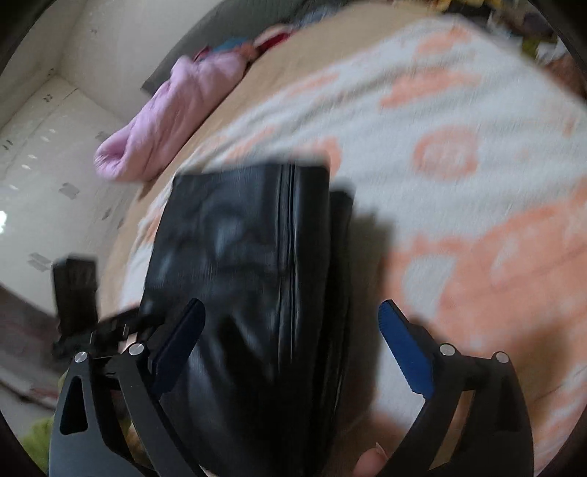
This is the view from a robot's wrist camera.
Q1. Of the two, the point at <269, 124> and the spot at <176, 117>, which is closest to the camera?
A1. The point at <269, 124>.

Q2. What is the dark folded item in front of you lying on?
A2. It is lying on a white and orange patterned bedspread.

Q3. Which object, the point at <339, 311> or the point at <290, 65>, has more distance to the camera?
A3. The point at <290, 65>.

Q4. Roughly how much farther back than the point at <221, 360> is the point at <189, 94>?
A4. 0.644 metres.

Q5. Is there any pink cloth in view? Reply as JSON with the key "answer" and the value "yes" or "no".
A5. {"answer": "yes"}

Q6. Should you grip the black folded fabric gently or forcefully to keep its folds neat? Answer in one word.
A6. Gently

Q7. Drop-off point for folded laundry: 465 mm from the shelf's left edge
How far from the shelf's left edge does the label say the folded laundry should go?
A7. 465 mm

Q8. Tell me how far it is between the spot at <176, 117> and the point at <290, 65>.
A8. 0.555 metres.

